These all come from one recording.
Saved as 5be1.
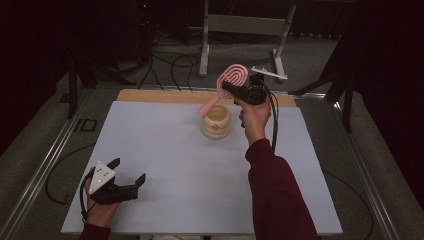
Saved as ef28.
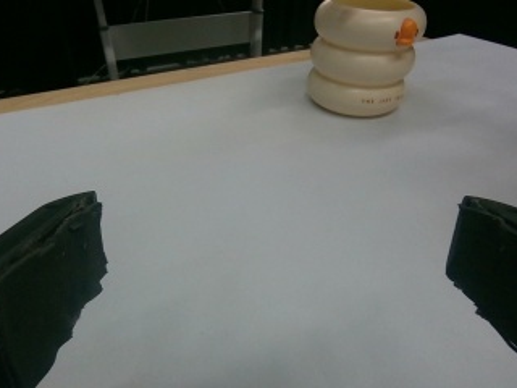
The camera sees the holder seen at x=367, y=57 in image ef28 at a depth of thirty-two centimetres.
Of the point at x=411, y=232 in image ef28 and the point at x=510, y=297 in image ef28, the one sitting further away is the point at x=411, y=232 in image ef28.
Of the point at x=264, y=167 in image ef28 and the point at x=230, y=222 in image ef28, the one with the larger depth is the point at x=264, y=167 in image ef28.
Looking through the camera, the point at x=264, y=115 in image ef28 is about thirty-six centimetres away.
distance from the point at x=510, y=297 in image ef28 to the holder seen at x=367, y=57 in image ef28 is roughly twenty-nine centimetres
